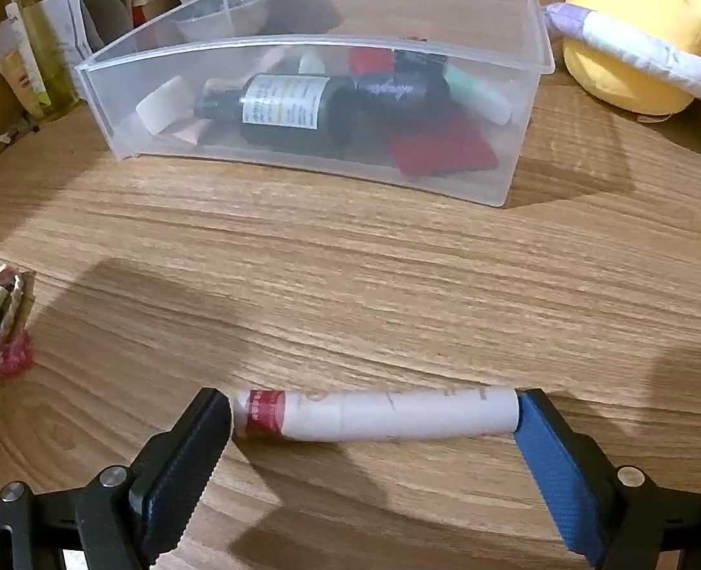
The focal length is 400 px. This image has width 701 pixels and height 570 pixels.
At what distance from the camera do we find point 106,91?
7.36 inches

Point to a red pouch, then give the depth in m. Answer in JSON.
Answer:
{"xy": [440, 153], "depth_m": 0.161}

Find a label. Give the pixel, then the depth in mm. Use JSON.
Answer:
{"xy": [286, 112], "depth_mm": 170}

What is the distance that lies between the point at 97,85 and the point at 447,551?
0.936ft

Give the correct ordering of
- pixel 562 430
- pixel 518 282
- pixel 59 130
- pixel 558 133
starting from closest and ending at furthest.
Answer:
pixel 562 430 < pixel 518 282 < pixel 558 133 < pixel 59 130

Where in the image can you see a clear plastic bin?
[312,57]

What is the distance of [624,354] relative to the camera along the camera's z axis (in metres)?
0.12

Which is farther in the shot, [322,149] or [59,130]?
[59,130]

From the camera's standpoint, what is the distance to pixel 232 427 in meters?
0.12

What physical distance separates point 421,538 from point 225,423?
6.6 cm

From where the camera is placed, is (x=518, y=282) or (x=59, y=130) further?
(x=59, y=130)

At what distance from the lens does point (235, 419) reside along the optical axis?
110 mm

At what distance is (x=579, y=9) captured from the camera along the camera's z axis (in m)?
0.17

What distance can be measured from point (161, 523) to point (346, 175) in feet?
0.56

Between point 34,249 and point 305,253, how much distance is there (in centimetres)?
18.4

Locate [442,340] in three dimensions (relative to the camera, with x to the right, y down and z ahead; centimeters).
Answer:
(3.2, 1.9, 13.5)

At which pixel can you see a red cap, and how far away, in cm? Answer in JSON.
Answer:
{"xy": [265, 412], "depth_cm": 10.8}

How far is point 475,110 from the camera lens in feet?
0.45

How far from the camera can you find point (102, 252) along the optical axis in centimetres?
18.0

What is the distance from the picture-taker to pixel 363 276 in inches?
6.11

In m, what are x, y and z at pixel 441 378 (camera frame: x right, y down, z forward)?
(0.030, 0.031, 0.126)
